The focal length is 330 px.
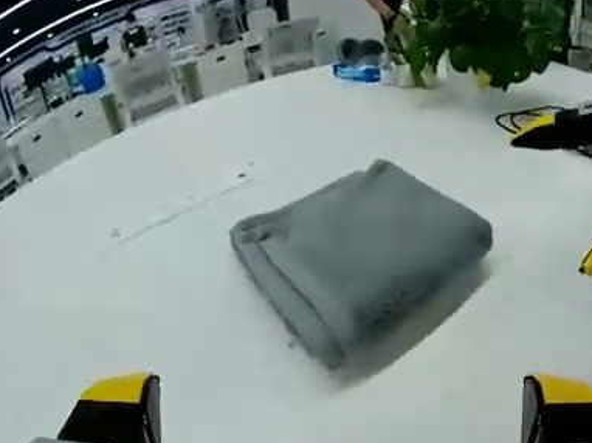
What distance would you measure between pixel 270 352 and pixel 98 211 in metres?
0.419

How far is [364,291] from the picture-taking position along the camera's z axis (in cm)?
22.0

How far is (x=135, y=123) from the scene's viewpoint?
7.487 ft

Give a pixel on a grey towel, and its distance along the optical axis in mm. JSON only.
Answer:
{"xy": [363, 254], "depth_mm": 250}

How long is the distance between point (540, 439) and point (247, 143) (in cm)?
58.4

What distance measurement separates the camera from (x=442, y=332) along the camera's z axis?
22.2 centimetres

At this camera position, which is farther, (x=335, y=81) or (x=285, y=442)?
(x=335, y=81)

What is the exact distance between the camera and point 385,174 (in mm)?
333

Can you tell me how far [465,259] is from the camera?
23.9cm

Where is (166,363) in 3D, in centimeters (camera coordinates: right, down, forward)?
(-11.3, 11.5, 24.2)

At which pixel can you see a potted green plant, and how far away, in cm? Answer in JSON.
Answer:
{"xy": [482, 22], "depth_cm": 47.2}

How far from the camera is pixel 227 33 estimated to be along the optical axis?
9.737 ft

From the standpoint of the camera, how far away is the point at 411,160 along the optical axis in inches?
17.39

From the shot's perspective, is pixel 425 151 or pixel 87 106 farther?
pixel 87 106

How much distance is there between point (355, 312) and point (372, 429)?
0.265 ft

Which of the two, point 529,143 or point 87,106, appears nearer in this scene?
point 529,143

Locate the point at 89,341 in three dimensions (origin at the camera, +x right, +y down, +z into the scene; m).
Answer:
(-0.217, 0.116, 0.270)

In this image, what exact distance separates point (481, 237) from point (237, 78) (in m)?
2.638

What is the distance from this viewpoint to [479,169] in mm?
398

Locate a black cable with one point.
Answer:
(529, 118)

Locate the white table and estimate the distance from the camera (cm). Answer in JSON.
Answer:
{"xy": [180, 319], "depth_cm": 27.8}
